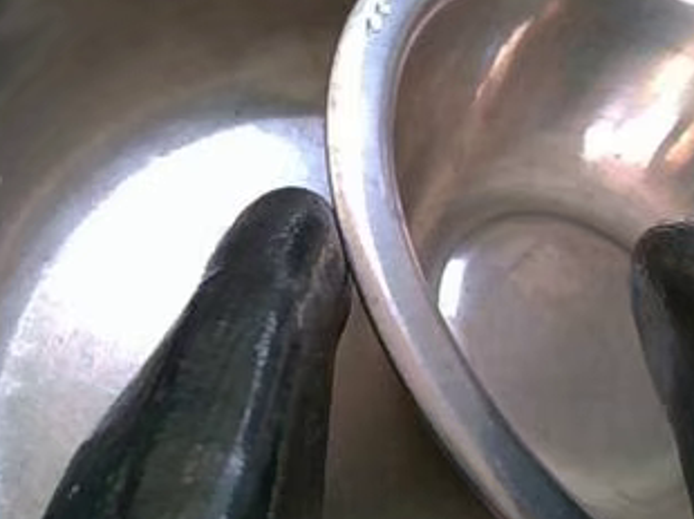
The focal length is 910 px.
**Question:** If I'm looking through this camera, how far away is the small steel bowl located at x=670, y=159 in meters?
**Answer:** 0.158 metres

**Question:** The spot at pixel x=213, y=417 or the spot at pixel x=482, y=83: which one is nearer the camera?
**Answer:** the spot at pixel x=213, y=417

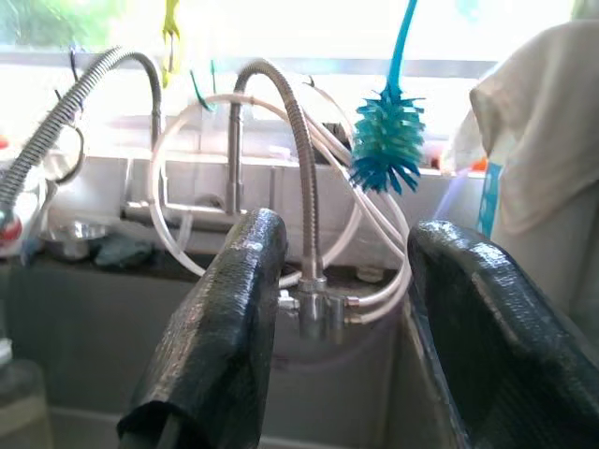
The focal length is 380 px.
**Question:** If I'm looking through this camera, how far away is the spot at pixel x=230, y=298 in meters?
**Answer:** 0.061 metres

**Question:** The faucet hoses located at x=310, y=186 or the spot at pixel x=436, y=317: which one is nearer the camera?
**Answer:** the spot at pixel x=436, y=317

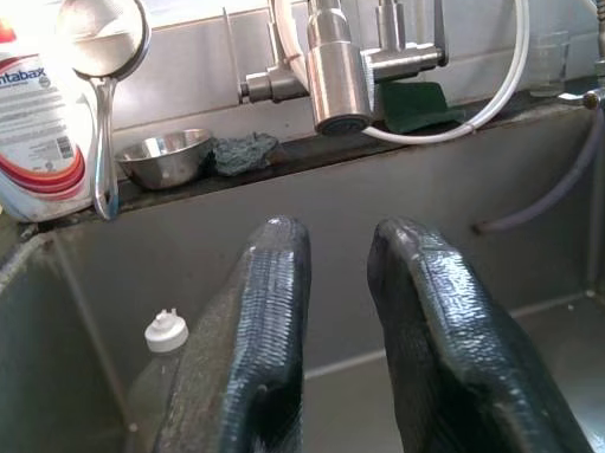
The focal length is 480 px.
**Question:** If I'm looking through this camera, how far away is the spot at pixel x=155, y=65 in meters?
**Answer:** 0.419 metres

**Question:** The spot at pixel x=8, y=27 or the spot at pixel x=193, y=285: which one is nearer the camera?
**Answer:** the spot at pixel x=8, y=27

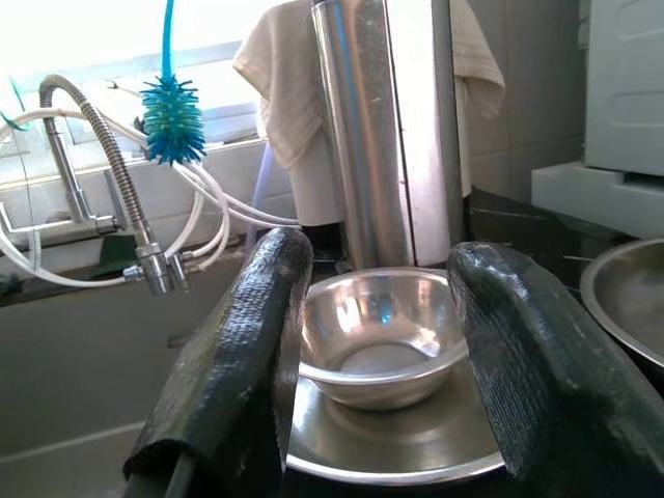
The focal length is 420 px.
**Question:** If I'm looking through this camera, how far away is the small steel bowl located at x=380, y=332 in meters?
**Answer:** 0.278 metres

**Question:** The steel plate located at x=394, y=440 or the spot at pixel x=515, y=35: which one is nearer the camera?
**Answer:** the steel plate located at x=394, y=440

